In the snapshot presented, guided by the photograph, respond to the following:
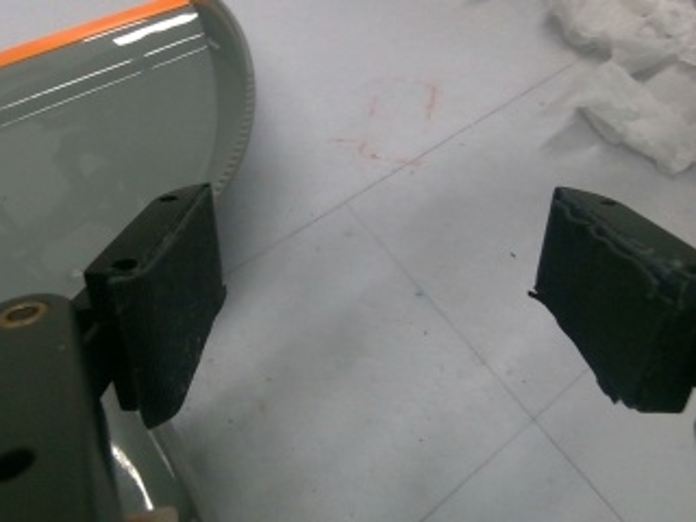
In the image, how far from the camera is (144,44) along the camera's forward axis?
0.199m

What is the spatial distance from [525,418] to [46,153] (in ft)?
0.617

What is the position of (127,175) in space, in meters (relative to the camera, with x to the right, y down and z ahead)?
(-0.080, -0.031, 0.171)

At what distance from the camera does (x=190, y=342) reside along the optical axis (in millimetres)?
90

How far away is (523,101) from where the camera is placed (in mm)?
193

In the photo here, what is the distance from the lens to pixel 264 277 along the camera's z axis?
0.155m

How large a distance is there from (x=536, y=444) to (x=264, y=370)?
81 mm

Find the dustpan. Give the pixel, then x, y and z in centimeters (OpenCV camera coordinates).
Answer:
(31, 164), at (-11.5, -3.5, 17.2)

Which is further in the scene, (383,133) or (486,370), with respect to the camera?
(383,133)

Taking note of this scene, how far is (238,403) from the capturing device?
0.137 m

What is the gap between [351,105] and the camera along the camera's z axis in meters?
0.190

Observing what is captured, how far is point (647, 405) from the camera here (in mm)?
82

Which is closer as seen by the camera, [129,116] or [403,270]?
[403,270]

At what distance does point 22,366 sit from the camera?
62 millimetres

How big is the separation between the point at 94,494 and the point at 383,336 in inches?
4.18

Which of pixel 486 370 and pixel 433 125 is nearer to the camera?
pixel 486 370

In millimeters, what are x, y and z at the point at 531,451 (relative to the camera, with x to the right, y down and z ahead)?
(52, 54, 133)

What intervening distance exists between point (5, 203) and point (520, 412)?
0.184 meters
